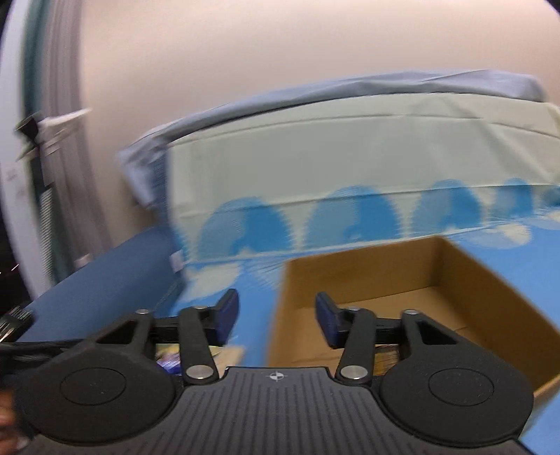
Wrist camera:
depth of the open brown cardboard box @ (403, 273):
0.413 m
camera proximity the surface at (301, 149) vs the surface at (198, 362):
The surface at (198, 362)
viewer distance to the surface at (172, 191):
0.700 m
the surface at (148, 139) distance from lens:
0.730 m
